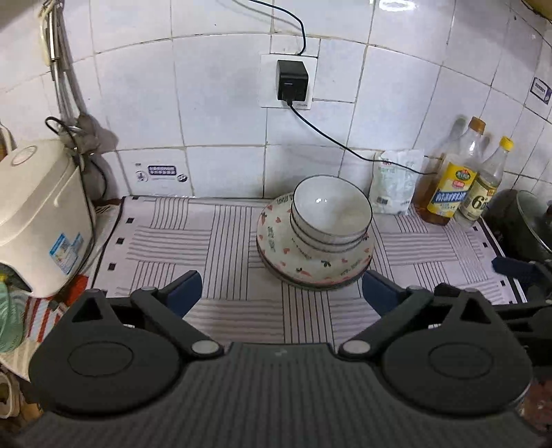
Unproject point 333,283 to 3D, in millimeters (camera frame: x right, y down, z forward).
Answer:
(74, 94, 355)

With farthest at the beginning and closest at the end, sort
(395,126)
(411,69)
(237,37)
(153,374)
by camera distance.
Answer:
1. (395,126)
2. (411,69)
3. (237,37)
4. (153,374)

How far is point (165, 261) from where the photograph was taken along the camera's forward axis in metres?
0.42

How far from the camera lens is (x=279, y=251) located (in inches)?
16.58

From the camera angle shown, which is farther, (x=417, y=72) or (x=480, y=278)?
(x=480, y=278)

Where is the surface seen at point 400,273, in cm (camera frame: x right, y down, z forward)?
(21.7, 10.2, 43.2)

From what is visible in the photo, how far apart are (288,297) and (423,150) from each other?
38.3 cm

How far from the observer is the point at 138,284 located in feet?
1.24

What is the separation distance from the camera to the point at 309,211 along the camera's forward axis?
1.205ft

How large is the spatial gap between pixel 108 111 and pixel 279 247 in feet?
1.32

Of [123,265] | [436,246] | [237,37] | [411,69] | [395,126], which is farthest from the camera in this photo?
[436,246]

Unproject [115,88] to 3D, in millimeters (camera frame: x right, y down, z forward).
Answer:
(-287, -224, 337)

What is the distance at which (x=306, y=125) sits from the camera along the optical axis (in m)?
0.43

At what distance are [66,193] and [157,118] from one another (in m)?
0.21

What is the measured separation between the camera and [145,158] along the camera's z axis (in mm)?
447

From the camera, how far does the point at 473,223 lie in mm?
516

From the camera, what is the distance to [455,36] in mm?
289

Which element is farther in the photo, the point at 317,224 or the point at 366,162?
the point at 366,162

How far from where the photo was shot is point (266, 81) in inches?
14.40

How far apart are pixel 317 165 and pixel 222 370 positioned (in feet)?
1.55

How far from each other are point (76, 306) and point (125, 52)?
415mm

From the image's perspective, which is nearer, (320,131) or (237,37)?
(237,37)

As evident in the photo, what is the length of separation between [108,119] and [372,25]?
483mm
